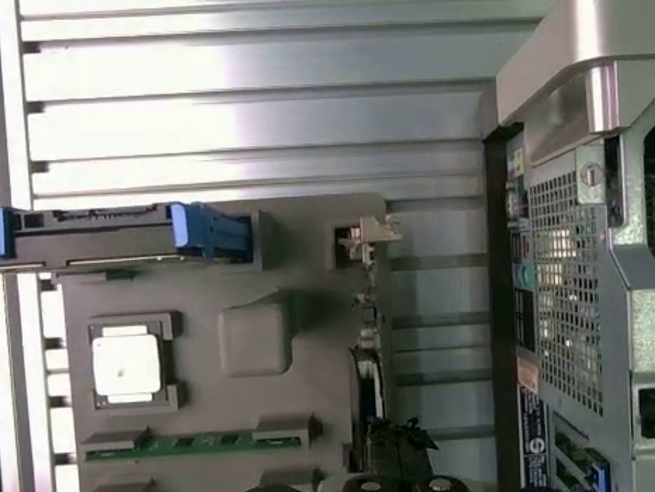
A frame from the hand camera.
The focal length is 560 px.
The camera is separated from the gpu at pixel [374, 352] by 30 cm.
Looking through the camera, pixel [553, 339] is about 29 cm away.
Of pixel [524, 402] and pixel [634, 270], the one with the larger depth is pixel [524, 402].
